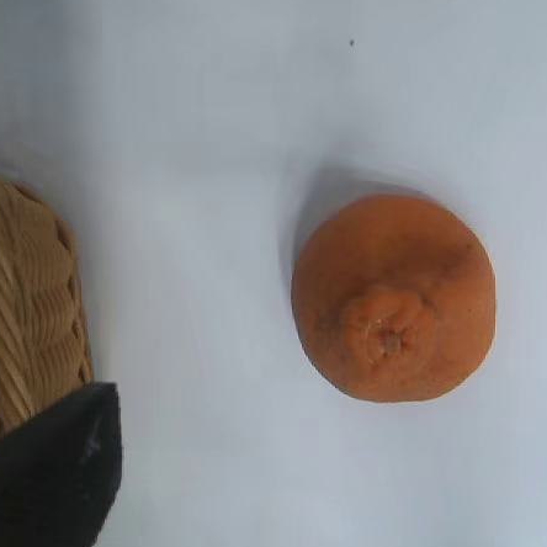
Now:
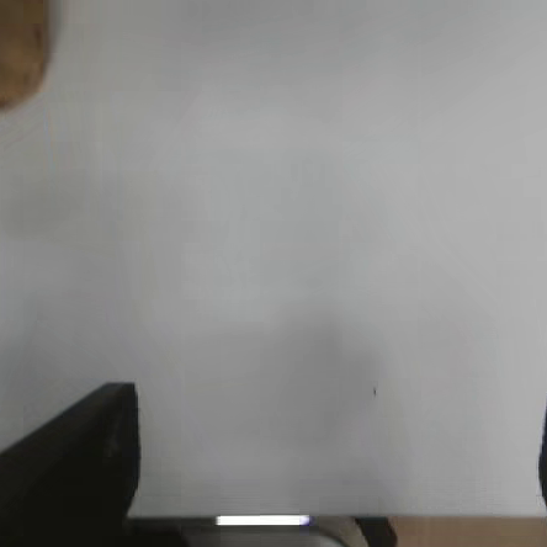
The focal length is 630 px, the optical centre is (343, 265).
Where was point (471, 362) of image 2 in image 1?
out of view
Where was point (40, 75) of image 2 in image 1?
hidden
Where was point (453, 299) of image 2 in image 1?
out of view
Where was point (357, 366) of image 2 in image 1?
out of view
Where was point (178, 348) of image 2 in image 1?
out of view
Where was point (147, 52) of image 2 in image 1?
[210, 442]
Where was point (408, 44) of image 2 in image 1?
[493, 449]
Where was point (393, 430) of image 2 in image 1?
out of view
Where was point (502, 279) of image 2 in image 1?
out of view
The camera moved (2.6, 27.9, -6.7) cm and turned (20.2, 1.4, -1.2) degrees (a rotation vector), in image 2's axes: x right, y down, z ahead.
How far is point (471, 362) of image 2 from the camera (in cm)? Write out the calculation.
Match in image 1: out of view, so can't triangulate
Depth by eye: about 28.6 cm
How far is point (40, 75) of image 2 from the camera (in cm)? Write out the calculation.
Match in image 1: hidden, so can't triangulate
Depth by eye: about 31.8 cm
